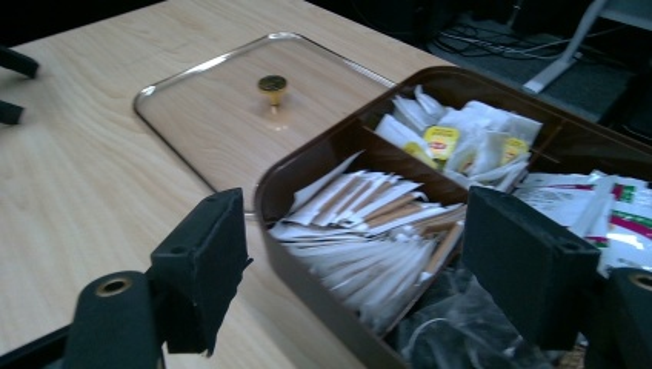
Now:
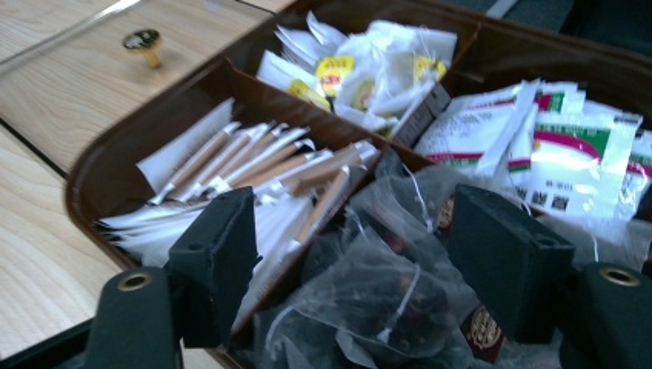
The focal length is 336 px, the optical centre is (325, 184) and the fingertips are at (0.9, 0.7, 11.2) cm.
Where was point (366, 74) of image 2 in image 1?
[471, 147]
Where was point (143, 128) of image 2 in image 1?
[298, 164]
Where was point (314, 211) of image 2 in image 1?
[436, 251]
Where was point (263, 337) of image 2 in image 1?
[407, 339]
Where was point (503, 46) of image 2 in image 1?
[576, 136]
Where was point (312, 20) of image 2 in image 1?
[420, 92]
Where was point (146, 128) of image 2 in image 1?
[299, 164]
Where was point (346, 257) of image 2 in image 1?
[470, 291]
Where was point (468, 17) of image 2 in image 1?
[553, 111]
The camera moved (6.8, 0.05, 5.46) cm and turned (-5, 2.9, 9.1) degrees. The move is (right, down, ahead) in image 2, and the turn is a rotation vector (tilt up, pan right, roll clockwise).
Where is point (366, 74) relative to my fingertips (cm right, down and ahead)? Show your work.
Match in image 1: (471, 147)
Lens distortion: small
Without the rotation = (471, 147) rotated by (5, -2.9, -9.1) degrees = (444, 97)
Parallax in x = 444 - 366 = 78 px
Pixels from centre = 444 - 325 = 119 px
Depth = (focal length * move right - pixels from centre * move ahead) / parallax = (336 * 6.8 - 119 * 5.46) / 78 = (2284.8 - 649.74) / 78 = 1635.06 / 78 = 21.0 cm
Right of the camera = (x - centre x) * depth / focal length = (366 - 325) * 21.0 / 336 = 2.6 cm
Down from the camera = (y - centre y) * depth / focal length = (74 - 184) * 21.0 / 336 = -6.9 cm
From the fingertips = (right, down, depth) - fingertips = (2.6, -6.9, 21.0) - (0.9, 0.7, 11.2) = (1.7, -7.6, 9.8) cm
If I closed now, would that point be between the fingertips? no
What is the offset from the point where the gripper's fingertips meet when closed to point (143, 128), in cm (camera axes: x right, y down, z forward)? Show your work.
Match in image 1: (298, 164)
Lens distortion: small
Without the rotation = (298, 164) rotated by (5, -2.9, -9.1) degrees = (275, 140)
Parallax in x = 275 - 143 = 132 px
Pixels from centre = 275 - 325 = -50 px
Depth = (focal length * move right - pixels from centre * move ahead) / parallax = (336 * 6.8 - (-50) * 5.46) / 132 = (2284.8 - (-273)) / 132 = 2557.8 / 132 = 19.4 cm
Right of the camera = (x - centre x) * depth / focal length = (143 - 325) * 19.4 / 336 = -10.5 cm
Down from the camera = (y - centre y) * depth / focal length = (128 - 184) * 19.4 / 336 = -3.2 cm
From the fingertips = (right, down, depth) - fingertips = (-10.5, -3.2, 19.4) - (0.9, 0.7, 11.2) = (-11.4, -3.9, 8.2) cm
If I closed now, would that point be between the fingertips? no
